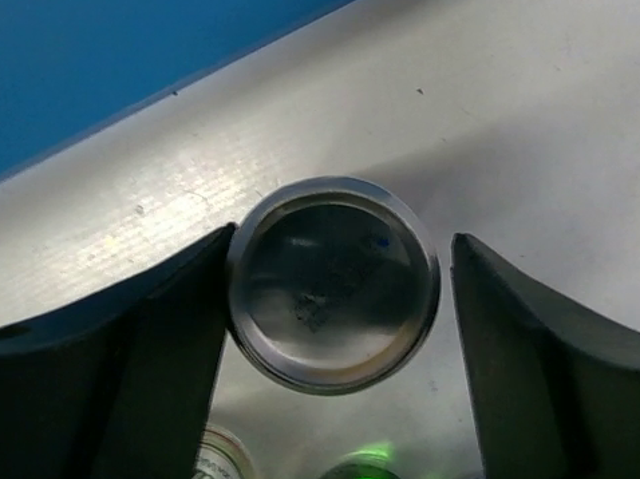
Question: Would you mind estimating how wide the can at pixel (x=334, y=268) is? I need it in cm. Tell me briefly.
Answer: The can at pixel (x=334, y=268): about 4.9 cm.

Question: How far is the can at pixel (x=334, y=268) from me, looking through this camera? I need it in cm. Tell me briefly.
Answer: I'd say 12.2 cm.

